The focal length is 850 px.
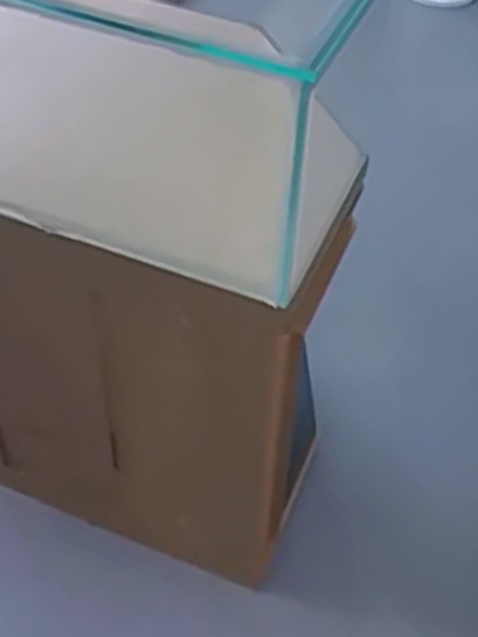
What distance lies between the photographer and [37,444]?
4.728 ft

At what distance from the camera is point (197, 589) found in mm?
1427

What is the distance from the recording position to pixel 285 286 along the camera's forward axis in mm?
926

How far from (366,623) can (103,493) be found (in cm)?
46.7

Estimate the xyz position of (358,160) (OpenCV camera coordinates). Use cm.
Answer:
(15.7, -20.7, 110.2)

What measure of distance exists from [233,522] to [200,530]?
0.060m

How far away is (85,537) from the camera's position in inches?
58.51

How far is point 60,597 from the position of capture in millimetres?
1493

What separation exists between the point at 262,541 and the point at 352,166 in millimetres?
615

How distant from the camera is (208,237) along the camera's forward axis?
92.7 centimetres

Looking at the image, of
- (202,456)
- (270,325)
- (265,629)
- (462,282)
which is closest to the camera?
(270,325)

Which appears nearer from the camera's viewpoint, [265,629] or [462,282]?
[265,629]

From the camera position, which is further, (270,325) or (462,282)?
(462,282)

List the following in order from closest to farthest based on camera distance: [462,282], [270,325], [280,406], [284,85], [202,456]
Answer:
[284,85]
[270,325]
[280,406]
[202,456]
[462,282]

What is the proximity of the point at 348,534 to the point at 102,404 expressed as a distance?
1.648 feet

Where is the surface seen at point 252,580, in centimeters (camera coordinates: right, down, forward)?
(2.3, 40.9, 141.0)

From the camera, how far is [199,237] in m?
0.933

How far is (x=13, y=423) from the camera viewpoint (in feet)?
4.725

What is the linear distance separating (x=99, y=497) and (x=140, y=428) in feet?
0.835

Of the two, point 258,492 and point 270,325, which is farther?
point 258,492

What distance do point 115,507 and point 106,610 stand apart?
18.2 cm

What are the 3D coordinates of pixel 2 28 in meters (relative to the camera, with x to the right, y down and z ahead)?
(-0.360, -0.439, 1.266)

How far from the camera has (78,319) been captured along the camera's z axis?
1.140 metres
